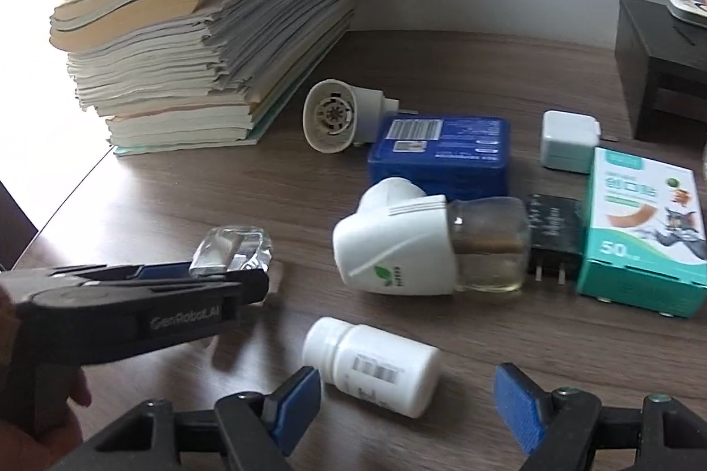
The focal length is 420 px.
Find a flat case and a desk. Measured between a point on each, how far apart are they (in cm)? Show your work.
Flat case: pixel (440, 153), depth ≈ 25.1 cm
Desk: pixel (149, 191), depth ≈ 32.9 cm
Offset in the image plane ≈ 25.4 cm
Depth offset = 32.9 − 25.1 = 7.8 cm
Straight-line distance = √(offset in the image plane² + depth offset²) = √(25.4² + 7.8²) = 26.6 cm
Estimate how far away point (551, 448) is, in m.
0.07
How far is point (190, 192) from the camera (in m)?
0.32
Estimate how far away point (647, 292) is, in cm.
19.1
